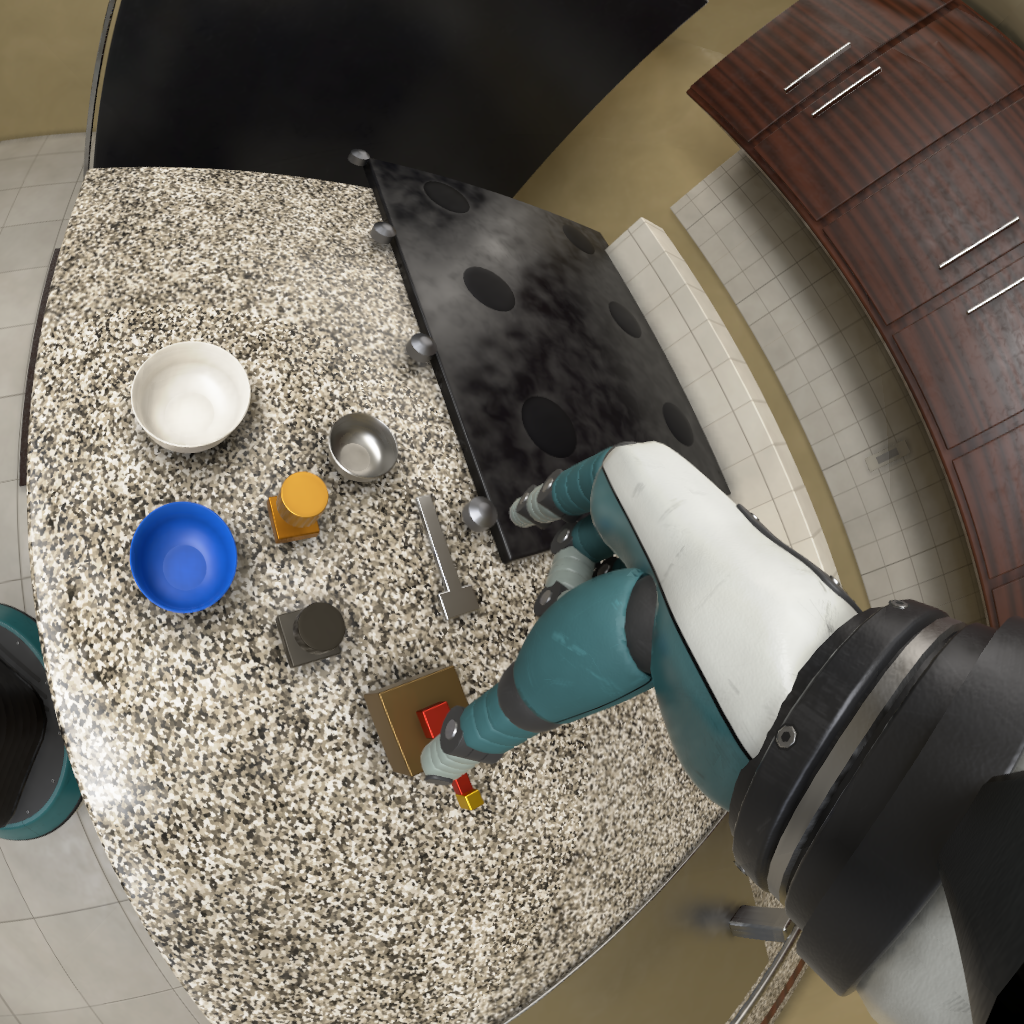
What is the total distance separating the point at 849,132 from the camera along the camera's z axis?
910 millimetres

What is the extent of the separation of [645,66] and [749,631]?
3.228 meters

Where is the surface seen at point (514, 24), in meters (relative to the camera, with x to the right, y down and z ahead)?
(0.009, -1.681, 1.051)

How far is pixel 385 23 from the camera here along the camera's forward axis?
0.925 m

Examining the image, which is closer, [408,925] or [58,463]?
[58,463]

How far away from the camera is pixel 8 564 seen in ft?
2.595

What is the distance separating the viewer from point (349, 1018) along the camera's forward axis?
0.295 m

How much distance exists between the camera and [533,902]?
481 millimetres

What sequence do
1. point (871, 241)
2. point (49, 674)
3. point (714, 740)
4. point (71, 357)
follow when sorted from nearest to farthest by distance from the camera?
point (714, 740)
point (49, 674)
point (71, 357)
point (871, 241)

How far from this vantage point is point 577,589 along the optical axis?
0.108 metres

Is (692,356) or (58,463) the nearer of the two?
(58,463)

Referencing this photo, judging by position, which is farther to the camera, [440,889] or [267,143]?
[267,143]

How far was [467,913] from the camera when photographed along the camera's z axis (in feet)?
1.418

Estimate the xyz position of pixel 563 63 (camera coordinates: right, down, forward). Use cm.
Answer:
(19.6, -170.8, 126.3)

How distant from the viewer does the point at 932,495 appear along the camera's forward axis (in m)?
1.383

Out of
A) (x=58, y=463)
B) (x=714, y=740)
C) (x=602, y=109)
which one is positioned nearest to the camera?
(x=714, y=740)

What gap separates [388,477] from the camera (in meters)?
0.606

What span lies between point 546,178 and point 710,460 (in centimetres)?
249.7

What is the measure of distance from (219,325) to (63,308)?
0.768 feet

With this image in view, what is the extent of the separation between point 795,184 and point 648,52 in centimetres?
87.7

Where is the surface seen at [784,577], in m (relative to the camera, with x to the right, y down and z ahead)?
(0.048, 0.012, 0.075)

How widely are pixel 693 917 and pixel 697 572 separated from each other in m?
0.908

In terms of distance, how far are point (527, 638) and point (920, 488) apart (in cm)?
207.4
